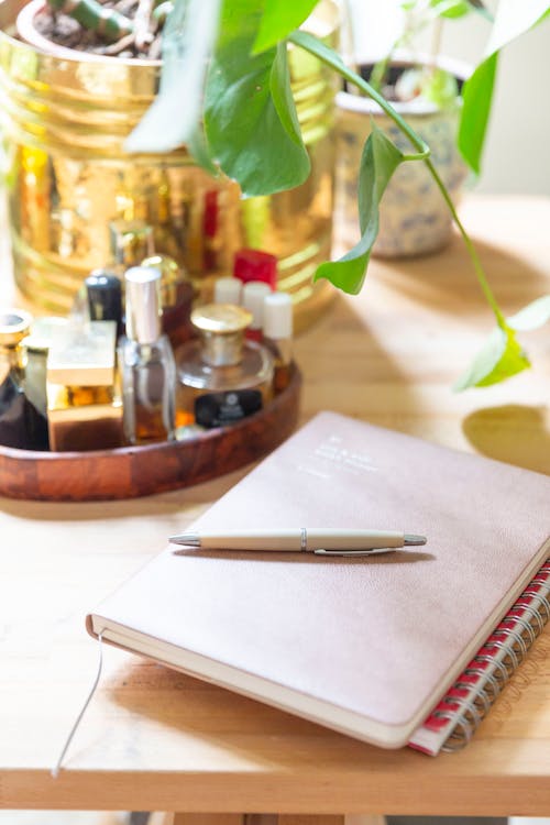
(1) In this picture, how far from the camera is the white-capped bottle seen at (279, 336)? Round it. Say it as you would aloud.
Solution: one hundred eleven centimetres
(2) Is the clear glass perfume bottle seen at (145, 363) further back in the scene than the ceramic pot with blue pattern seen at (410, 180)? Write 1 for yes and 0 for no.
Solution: 0
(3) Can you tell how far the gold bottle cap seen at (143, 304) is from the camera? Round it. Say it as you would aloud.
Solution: one hundred three centimetres
